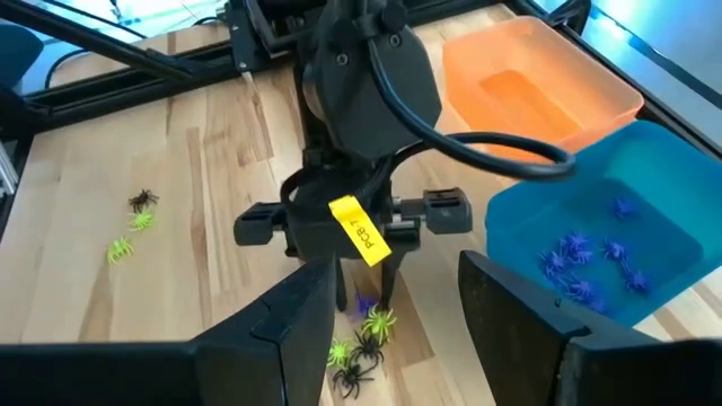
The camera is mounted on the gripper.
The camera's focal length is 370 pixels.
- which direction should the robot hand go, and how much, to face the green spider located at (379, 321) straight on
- 0 inches to the left, 6 inches down
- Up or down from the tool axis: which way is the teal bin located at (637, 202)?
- Down
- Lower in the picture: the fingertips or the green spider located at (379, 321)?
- The green spider located at (379, 321)
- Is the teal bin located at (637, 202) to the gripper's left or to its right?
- Right
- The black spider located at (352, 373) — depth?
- 11 inches
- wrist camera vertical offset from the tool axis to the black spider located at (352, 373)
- 7 inches down
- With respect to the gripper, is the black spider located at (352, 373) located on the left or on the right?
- Left
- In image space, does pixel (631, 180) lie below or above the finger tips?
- Above
